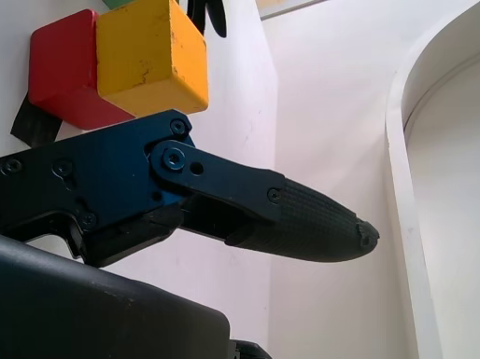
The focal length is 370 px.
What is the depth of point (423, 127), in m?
0.767
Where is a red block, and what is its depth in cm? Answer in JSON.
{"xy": [63, 70], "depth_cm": 20.4}
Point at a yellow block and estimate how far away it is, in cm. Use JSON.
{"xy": [150, 48], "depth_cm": 18.6}
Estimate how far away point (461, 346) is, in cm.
60.3
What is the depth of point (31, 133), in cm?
21.8
